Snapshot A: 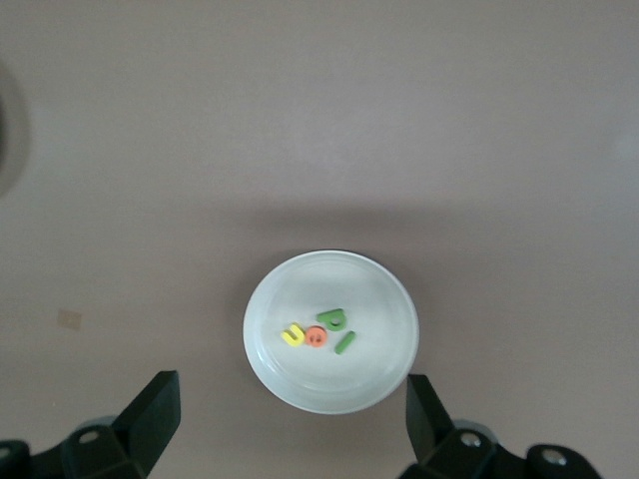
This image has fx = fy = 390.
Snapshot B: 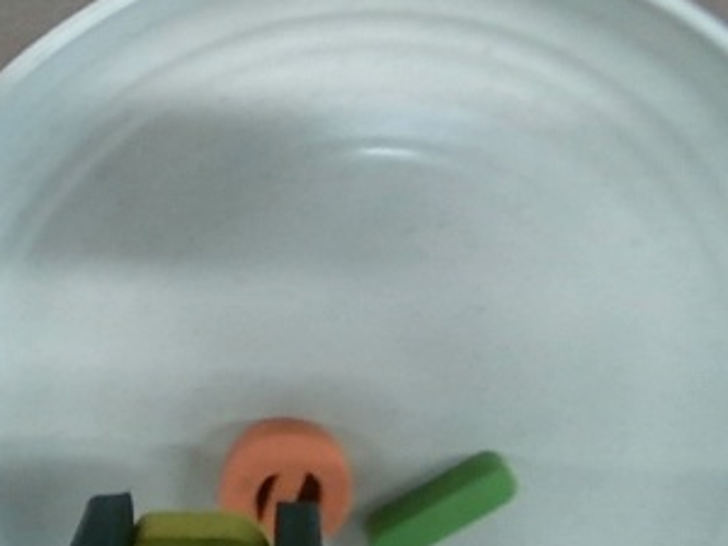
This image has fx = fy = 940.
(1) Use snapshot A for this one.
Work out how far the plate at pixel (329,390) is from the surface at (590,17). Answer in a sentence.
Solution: My estimate is 494 millimetres.
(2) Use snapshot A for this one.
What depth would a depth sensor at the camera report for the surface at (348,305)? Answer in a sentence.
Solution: It's roughly 455 millimetres from the lens.
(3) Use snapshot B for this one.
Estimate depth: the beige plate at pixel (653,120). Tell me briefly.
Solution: Close to 181 millimetres.
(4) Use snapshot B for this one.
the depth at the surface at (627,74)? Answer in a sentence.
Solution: It's 175 millimetres away.
